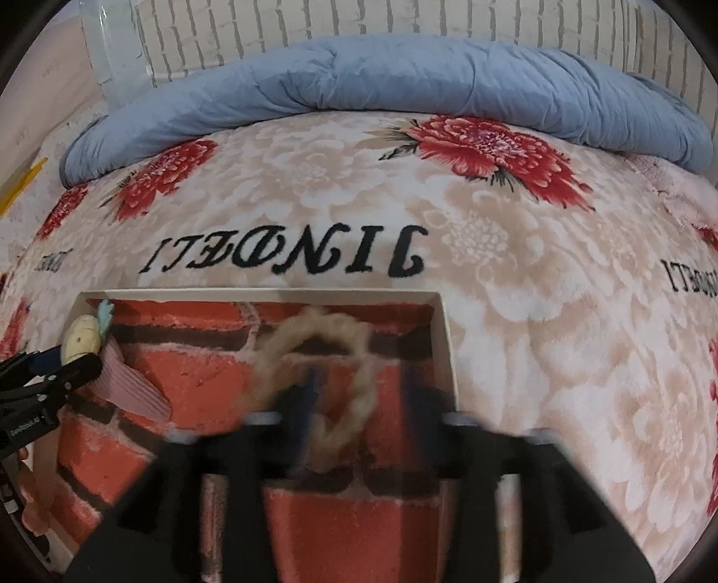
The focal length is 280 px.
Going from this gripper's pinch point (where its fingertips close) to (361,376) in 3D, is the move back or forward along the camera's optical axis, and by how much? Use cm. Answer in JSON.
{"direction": "forward", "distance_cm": 1.9}

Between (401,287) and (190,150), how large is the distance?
19.35 inches

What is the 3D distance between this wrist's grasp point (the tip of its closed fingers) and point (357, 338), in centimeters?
2.6

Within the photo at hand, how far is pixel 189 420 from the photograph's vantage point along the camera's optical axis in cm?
13.7

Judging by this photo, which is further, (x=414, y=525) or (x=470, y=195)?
(x=470, y=195)

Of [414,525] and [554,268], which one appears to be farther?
[554,268]

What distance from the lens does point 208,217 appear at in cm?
25.9

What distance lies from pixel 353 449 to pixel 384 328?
0.244 feet

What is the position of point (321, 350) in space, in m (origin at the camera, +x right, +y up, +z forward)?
(-0.023, -0.034, 0.163)

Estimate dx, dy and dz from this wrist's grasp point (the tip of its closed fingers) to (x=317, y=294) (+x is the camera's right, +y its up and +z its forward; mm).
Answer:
(-26, 36, 27)

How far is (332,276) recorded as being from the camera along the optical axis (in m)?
0.197

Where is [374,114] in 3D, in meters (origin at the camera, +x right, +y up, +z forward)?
(0.025, 0.308, 0.402)

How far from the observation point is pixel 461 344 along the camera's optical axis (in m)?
0.162

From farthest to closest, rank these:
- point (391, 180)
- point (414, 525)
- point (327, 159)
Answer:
point (327, 159), point (391, 180), point (414, 525)

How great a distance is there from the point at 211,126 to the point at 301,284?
0.488 meters

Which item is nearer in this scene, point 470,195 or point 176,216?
point 470,195

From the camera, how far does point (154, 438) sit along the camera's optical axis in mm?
127

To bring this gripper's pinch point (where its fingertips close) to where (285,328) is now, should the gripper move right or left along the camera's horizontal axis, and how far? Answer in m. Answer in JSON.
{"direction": "left", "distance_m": 0.044}

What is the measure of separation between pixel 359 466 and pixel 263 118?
559 mm

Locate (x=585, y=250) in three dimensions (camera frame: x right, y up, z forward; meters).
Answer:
(0.208, 0.040, 0.190)

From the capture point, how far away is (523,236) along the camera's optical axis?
200 millimetres

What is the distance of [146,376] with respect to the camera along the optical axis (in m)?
0.153

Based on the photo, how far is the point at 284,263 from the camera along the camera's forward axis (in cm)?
20.7

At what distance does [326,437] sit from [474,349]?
101 mm

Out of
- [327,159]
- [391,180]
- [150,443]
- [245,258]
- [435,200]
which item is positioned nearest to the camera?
[150,443]

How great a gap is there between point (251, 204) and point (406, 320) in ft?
0.664

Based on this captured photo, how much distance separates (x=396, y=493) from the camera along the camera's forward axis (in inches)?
4.47
